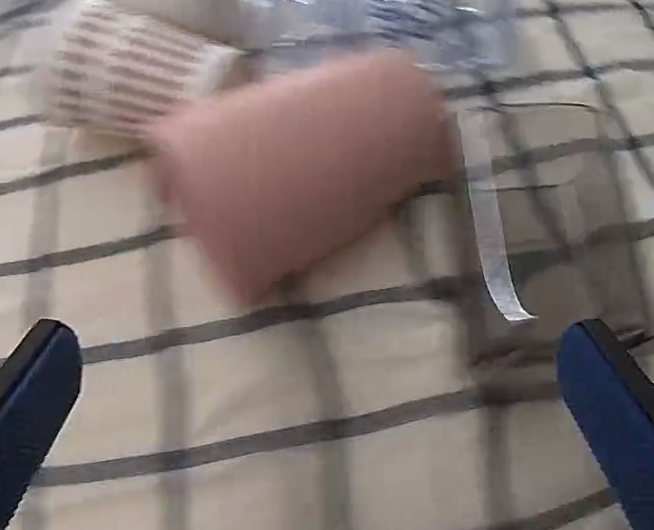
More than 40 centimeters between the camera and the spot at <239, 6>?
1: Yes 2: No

2

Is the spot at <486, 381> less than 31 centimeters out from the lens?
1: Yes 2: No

1

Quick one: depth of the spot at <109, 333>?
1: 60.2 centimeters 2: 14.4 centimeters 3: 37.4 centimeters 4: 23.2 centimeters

4

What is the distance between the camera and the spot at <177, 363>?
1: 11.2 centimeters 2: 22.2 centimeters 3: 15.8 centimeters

2

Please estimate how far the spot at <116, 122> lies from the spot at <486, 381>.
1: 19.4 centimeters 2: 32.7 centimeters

1

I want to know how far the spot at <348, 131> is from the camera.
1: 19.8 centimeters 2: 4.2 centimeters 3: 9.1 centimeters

1

